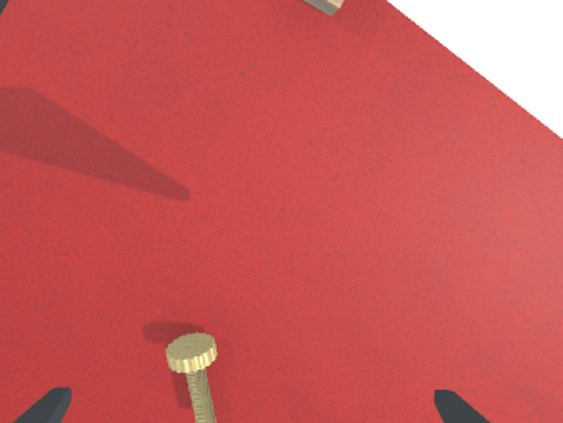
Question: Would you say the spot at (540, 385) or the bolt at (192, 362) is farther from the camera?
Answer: the spot at (540, 385)

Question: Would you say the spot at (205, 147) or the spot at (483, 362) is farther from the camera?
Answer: the spot at (483, 362)

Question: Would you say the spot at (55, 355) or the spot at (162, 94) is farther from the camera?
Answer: the spot at (55, 355)

